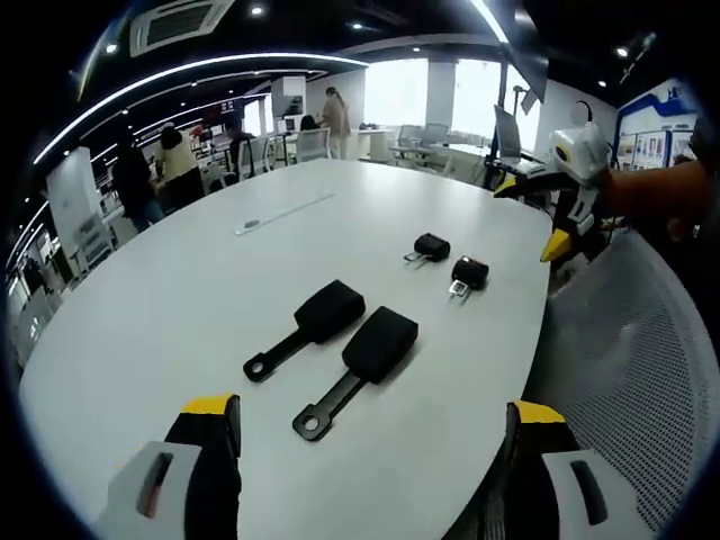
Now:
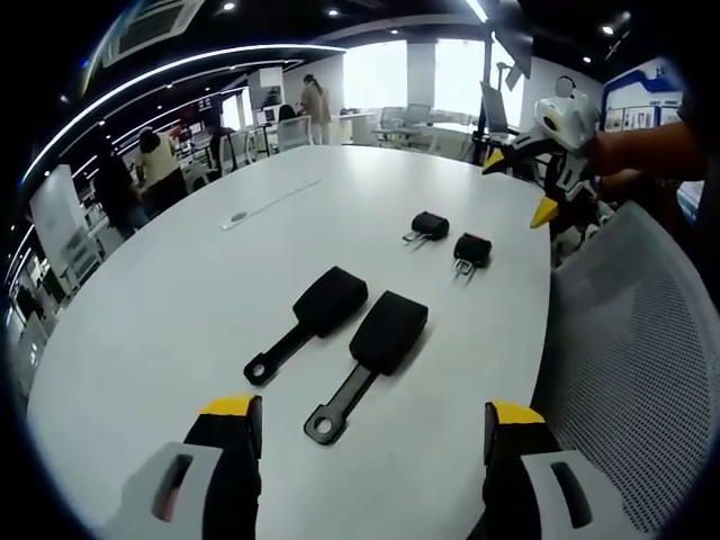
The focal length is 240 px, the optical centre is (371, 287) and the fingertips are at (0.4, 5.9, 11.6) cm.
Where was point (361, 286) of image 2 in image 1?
[359, 299]
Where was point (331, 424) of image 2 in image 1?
[318, 423]
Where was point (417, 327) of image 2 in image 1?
[408, 342]
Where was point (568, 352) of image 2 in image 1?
[554, 373]
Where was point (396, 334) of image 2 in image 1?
[387, 347]
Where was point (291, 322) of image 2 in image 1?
[292, 327]
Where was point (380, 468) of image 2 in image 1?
[361, 468]
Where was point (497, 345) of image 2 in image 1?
[484, 363]
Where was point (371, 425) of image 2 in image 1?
[357, 427]
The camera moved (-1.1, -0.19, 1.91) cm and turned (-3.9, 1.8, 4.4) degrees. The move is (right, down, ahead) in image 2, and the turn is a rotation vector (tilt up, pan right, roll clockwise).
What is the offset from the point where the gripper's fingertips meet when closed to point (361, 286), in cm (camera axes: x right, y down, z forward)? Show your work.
Same point in image 1: (359, 299)
Lens distortion: small
Corrected for the turn = (359, 299) rotated by (3.9, -1.8, -4.4) degrees = (352, 284)
Shift in x = 352 - 361 = -9 px, too small to triangulate
Estimated depth ≈ 26.2 cm
Right of the camera = (x - centre x) · depth / focal length = (361 - 371) · 26.2 / 240 = -1.1 cm
Down from the camera = (y - centre y) · depth / focal length = (286 - 287) · 26.2 / 240 = -0.1 cm
Offset = (right, down, depth) - fingertips = (-1.1, -0.1, 26.2) - (0.4, 5.9, 11.6) = (-1.5, -6.0, 14.6) cm
Between the fingers? no
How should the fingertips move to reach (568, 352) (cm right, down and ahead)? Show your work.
Same point in image 1: (554, 373)
Lens distortion: too large to triangulate
Estimated depth ≈ 20.0 cm
Right of the camera ≈ 22.7 cm
Down from the camera ≈ 7.5 cm
Offset = (right, down, depth) - fingertips = (22.7, 7.5, 20.0) - (0.4, 5.9, 11.6) = (22.3, 1.6, 8.4) cm
Between the fingers? no
